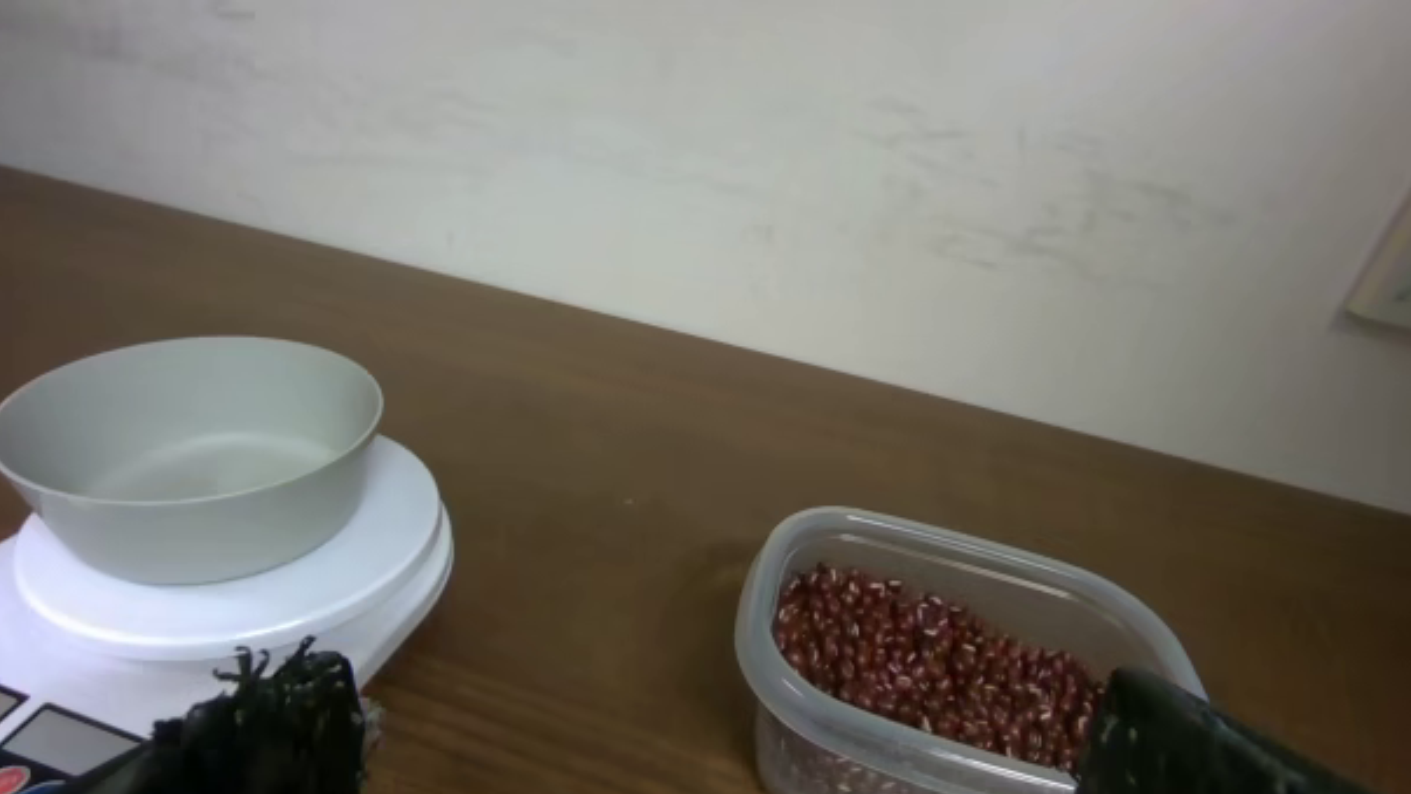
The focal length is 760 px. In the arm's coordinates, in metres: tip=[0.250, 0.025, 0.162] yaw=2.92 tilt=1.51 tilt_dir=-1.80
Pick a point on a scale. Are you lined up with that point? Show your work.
Scale: pixel (111, 645)
Where the gripper would land if lowered vertically: below the image
Offset right in the image ≈ -0.184 m
Offset up in the image ≈ 0.113 m
Image right, in the arm's axes = (cos(yaw), sin(yaw)) = (cos(2.92), sin(2.92)) = (-0.976, 0.220)
Image up, in the arm's axes = (-sin(yaw), cos(yaw)) = (-0.220, -0.976)
Move = offset right · image right + offset up · image up = -0.184 · (-0.976, 0.220) + 0.113 · (-0.220, -0.976) = (0.155, -0.151) m
New position = tip + move = (0.250, 0.025) + (0.155, -0.151) = (0.405, -0.126) m
Distance to move = √(0.155² + (-0.151)²) = 0.216 m
Lined up (within 0.02 m)? 0.216 ≥ 0.02, so no
